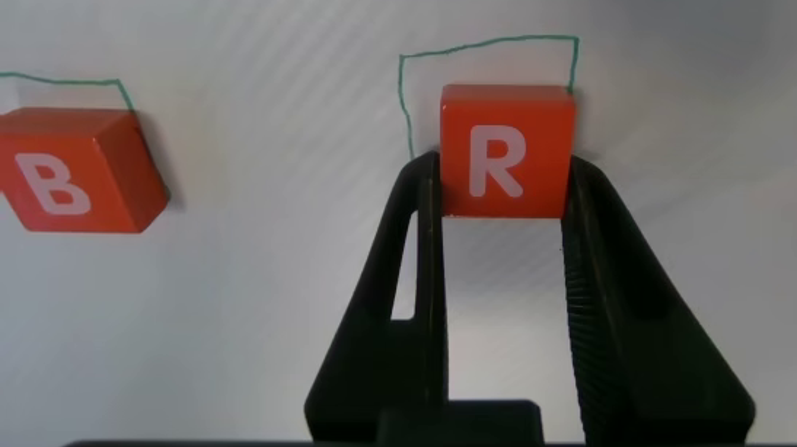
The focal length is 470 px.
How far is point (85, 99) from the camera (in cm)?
11.7
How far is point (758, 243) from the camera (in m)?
0.139
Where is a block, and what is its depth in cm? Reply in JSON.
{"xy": [82, 185], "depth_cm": 11.4}
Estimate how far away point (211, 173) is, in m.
0.128
